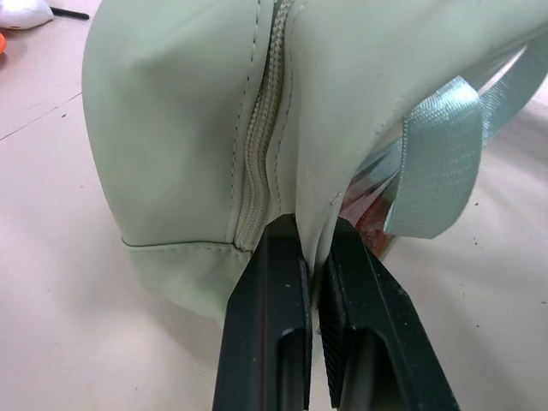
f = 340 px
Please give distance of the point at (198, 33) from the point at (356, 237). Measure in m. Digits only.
0.059
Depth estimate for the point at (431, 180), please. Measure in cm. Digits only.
8.8
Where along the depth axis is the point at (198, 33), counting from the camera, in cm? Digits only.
7.8
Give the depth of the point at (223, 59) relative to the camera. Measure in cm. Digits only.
8.1
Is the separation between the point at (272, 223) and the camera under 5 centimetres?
No.
